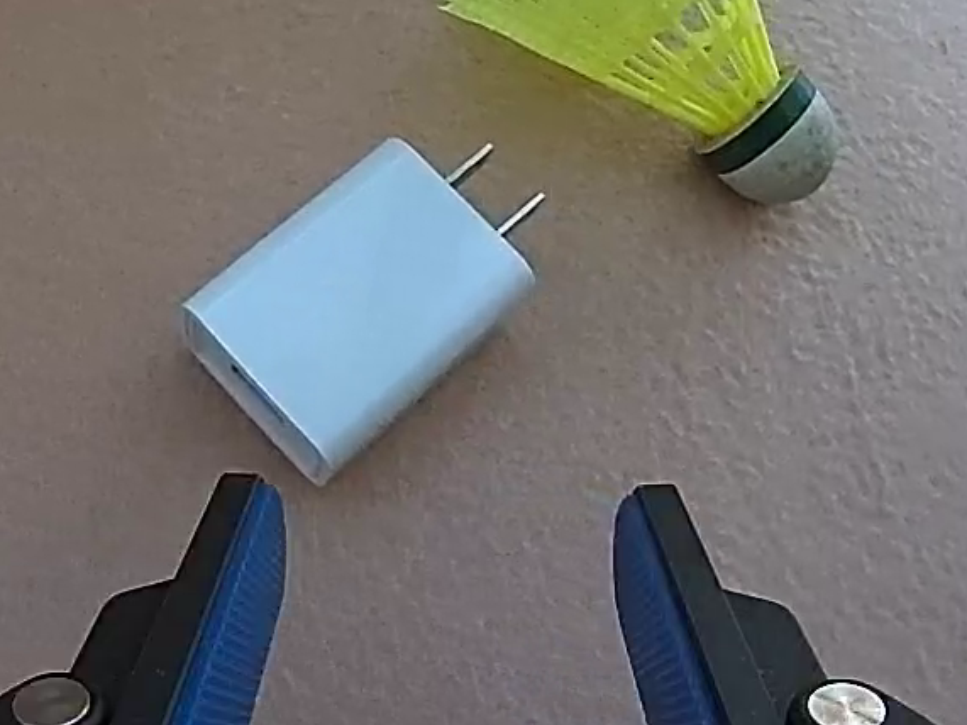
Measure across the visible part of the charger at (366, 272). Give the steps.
Physical span ≈ 3.4 cm
Edge pixels: (305, 204), (451, 366)
Span in pixels = √((451 - 305)² + (366 - 204)²) = 218 px
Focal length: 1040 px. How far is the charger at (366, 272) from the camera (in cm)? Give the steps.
Distance = focal length · physical span / span in pixels = 1040 · 3.4 / 218 = 16.2 cm
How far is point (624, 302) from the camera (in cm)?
19.5
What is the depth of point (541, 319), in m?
0.19
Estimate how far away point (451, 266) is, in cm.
16.5
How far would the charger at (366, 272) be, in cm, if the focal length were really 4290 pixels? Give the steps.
Distance = focal length · physical span / span in pixels = 4290 · 3.4 / 218 = 66.9 cm
